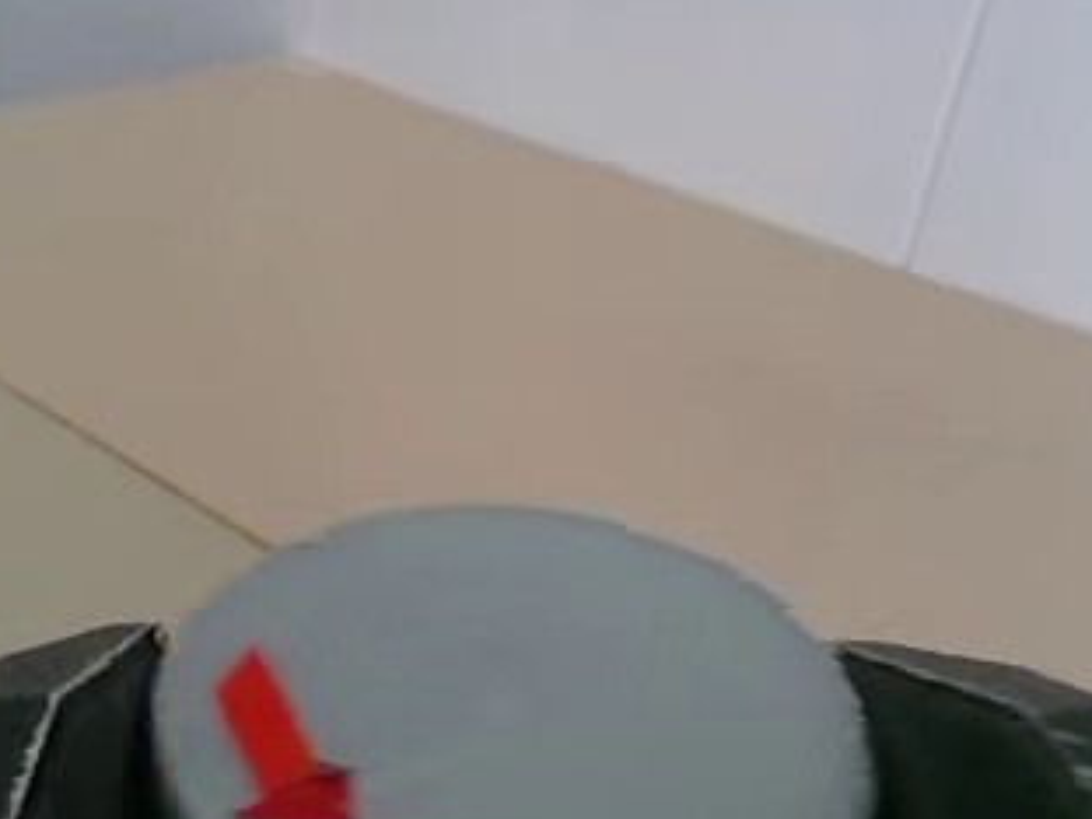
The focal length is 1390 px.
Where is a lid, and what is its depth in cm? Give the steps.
Position in the image: (509, 733)
Endpoints: (169, 794), (869, 794)
Apparent span = 869 − 169 = 700 px
Real span ≈ 4.1 cm
Depth = focal length × real span ÷ apparent span = 1390 × 4.1 ÷ 700 = 8.1 cm
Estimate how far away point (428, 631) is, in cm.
9.2
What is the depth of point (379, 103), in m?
0.810
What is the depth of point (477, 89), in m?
0.767
